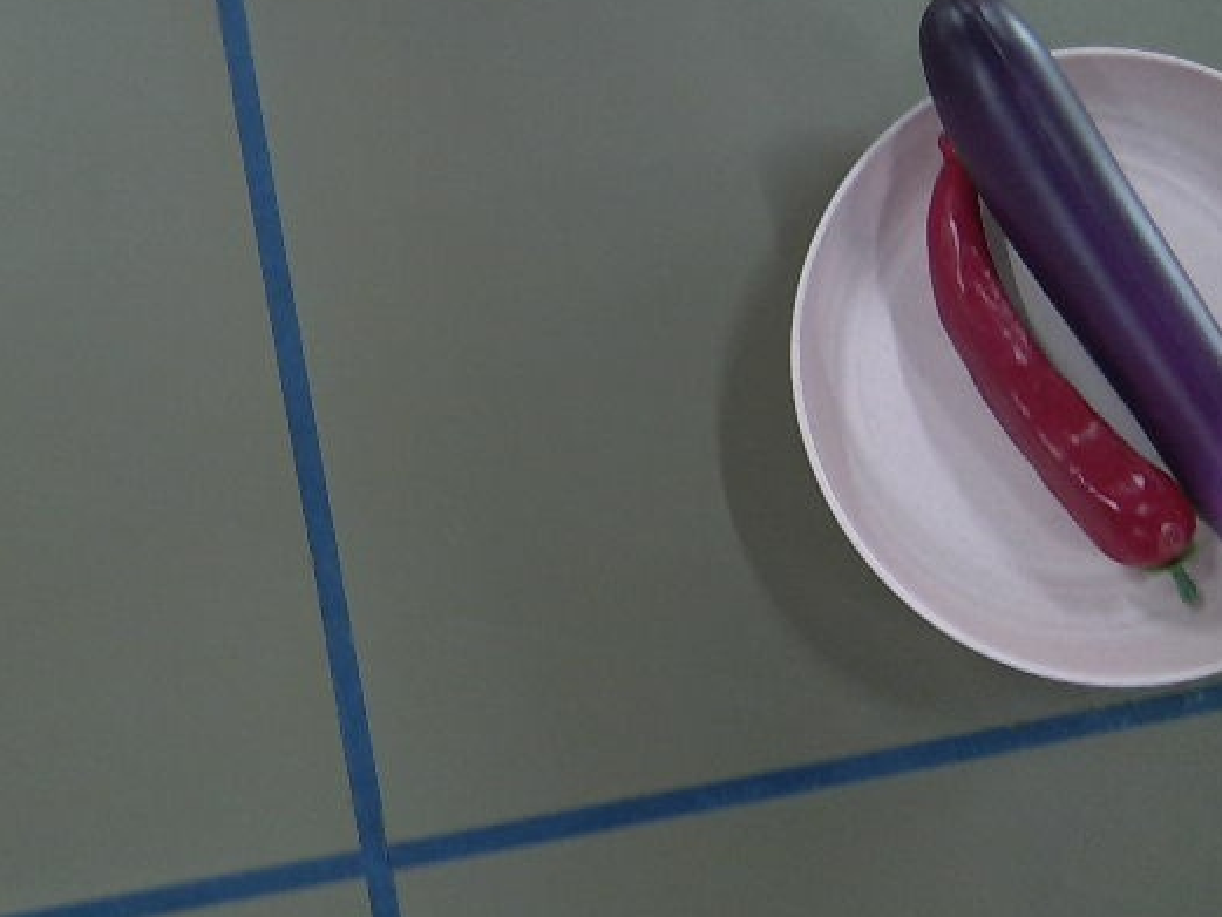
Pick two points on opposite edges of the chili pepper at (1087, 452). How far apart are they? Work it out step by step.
Physical size ≈ 16.5 cm
Edges: (928, 213), (1187, 602)
Size in pixels = sqrt((1187 - 928)^2 + (602 - 213)^2) = 467 px
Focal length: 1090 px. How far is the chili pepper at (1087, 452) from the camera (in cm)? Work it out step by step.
Distance from the camera = focal length * physical size / size in pixels = 1090 * 16.5 / 467 = 38.5 cm
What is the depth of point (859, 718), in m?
0.398
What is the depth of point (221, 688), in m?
0.394
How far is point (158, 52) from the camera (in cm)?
41.1
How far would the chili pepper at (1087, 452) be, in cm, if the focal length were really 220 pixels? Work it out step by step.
Distance from the camera = focal length * physical size / size in pixels = 220 * 16.5 / 467 = 7.8 cm
